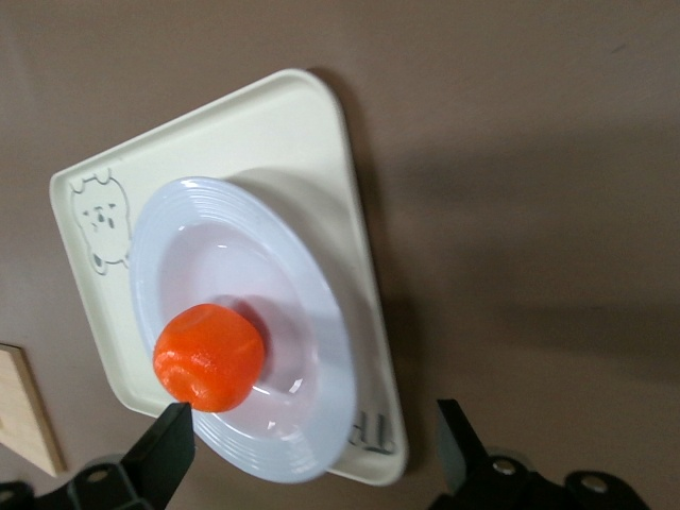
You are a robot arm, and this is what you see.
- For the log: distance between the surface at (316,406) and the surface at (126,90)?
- 0.294 metres
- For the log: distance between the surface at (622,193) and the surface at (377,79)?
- 0.126 metres
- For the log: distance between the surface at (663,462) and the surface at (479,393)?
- 0.083 metres
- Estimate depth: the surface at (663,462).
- 0.186 metres
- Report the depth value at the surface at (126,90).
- 0.338 metres
